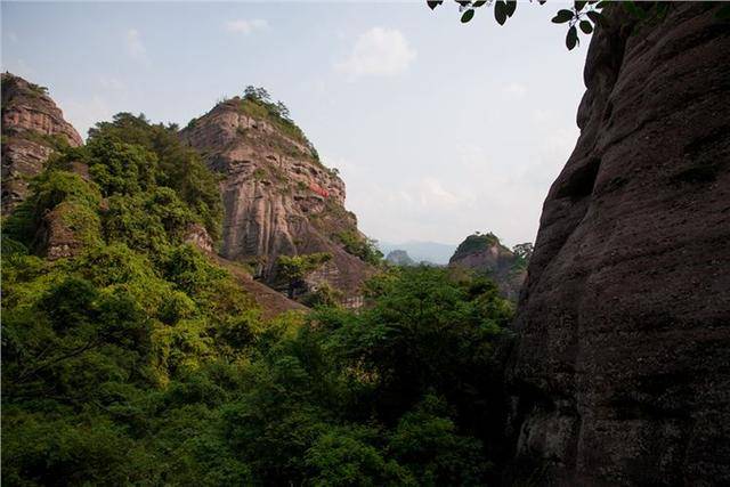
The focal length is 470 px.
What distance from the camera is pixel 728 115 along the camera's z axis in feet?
21.3

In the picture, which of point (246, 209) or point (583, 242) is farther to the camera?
point (246, 209)

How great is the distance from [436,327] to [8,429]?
8.52 m

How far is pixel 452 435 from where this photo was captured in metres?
8.95

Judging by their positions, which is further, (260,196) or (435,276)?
(260,196)

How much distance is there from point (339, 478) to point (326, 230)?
5287cm

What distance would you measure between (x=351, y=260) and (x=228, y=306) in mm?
24726

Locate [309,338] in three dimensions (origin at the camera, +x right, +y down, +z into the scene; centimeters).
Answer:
(-144, 246, 1216)

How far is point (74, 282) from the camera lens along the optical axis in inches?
651

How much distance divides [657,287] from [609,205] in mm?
2162

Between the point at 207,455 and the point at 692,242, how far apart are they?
32.2 feet

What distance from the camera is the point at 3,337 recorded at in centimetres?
599

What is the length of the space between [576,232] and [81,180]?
2527cm

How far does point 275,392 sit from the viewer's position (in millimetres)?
10438

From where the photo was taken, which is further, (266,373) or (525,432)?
(266,373)

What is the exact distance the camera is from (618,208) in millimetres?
7660

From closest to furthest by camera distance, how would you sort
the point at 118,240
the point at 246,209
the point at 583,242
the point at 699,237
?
the point at 699,237, the point at 583,242, the point at 118,240, the point at 246,209

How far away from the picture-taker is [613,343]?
645 centimetres

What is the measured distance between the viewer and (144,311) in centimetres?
2044

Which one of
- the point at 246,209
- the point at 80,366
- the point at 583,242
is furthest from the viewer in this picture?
the point at 246,209

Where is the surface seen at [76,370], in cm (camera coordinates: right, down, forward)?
(-683, 300, 1111)

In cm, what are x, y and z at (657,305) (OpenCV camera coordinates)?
(381, 80, 610)

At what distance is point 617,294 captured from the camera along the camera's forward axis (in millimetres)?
6727
